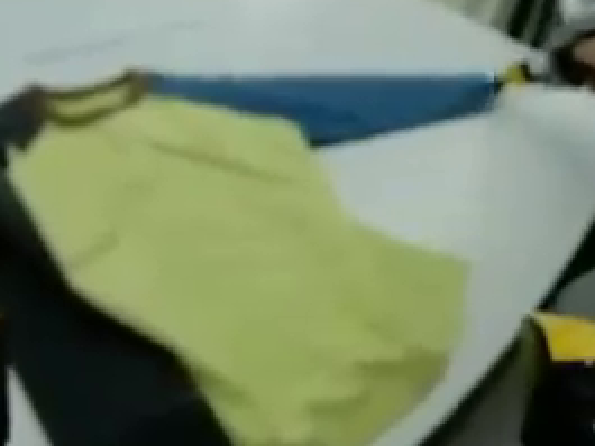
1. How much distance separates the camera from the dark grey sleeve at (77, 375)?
24.9 centimetres.
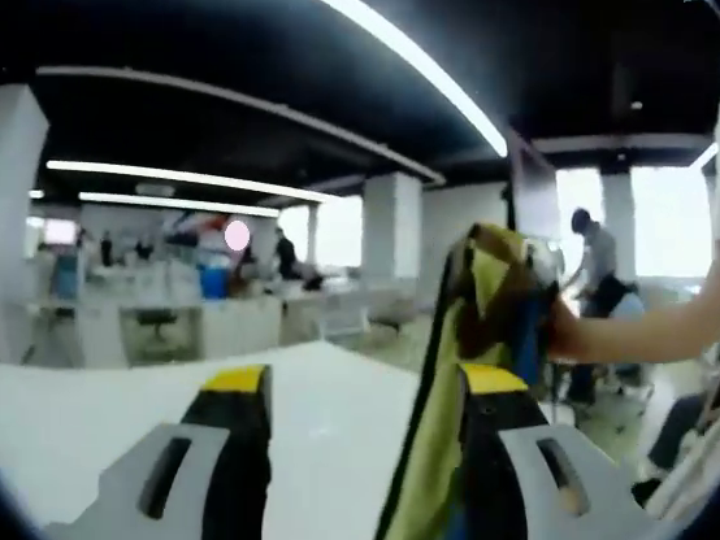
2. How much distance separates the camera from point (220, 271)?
232.6 centimetres.
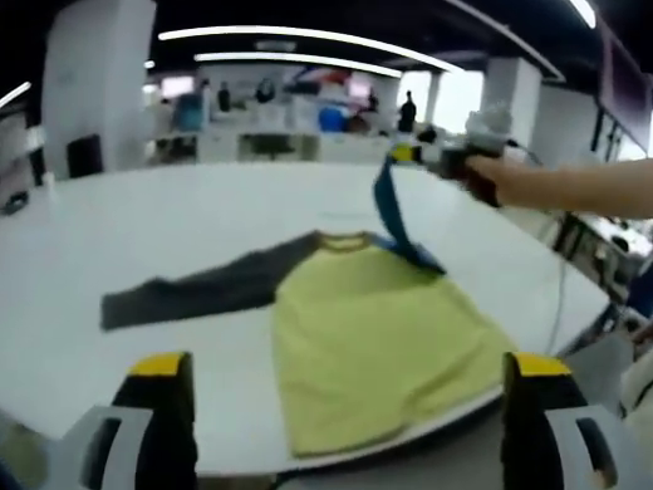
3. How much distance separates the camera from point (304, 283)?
45.0 centimetres.
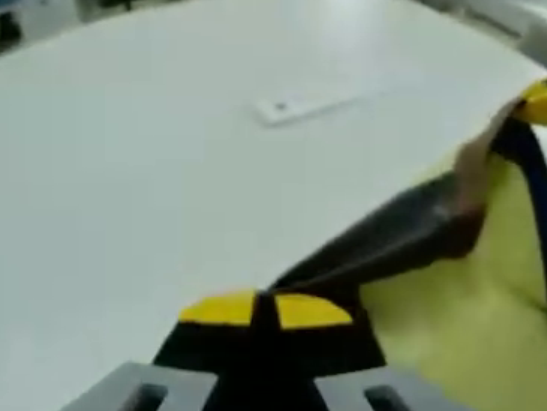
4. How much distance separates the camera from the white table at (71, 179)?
26.9 centimetres.
